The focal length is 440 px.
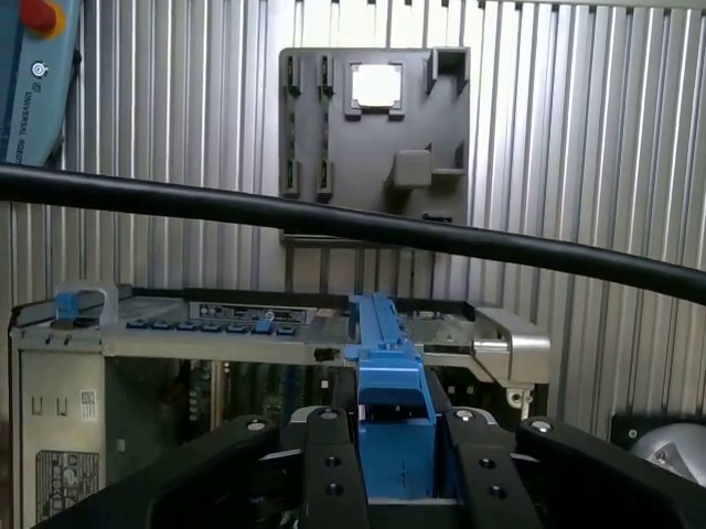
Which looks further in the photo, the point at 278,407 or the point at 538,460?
the point at 278,407

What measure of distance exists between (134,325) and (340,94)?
30.7 cm

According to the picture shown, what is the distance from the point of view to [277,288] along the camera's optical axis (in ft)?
1.613

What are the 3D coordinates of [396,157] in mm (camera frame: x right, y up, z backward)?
(34, 87, -336)

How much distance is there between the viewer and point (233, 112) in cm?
47.8

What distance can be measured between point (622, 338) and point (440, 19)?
412 millimetres

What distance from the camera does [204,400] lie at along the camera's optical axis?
488 mm

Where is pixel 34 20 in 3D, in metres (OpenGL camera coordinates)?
(-0.312, 0.245, -0.423)

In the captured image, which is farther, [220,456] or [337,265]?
[337,265]

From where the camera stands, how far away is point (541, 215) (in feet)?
1.587

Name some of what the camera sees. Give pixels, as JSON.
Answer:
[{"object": "black cable", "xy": [353, 227]}]

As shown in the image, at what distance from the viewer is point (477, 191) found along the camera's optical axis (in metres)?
0.482

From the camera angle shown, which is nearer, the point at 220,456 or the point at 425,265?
the point at 220,456

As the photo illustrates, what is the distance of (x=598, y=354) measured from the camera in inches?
19.51

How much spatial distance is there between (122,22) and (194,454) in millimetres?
538

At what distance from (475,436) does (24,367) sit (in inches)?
14.55

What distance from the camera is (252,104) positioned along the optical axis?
477mm

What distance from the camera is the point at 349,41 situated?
0.470m
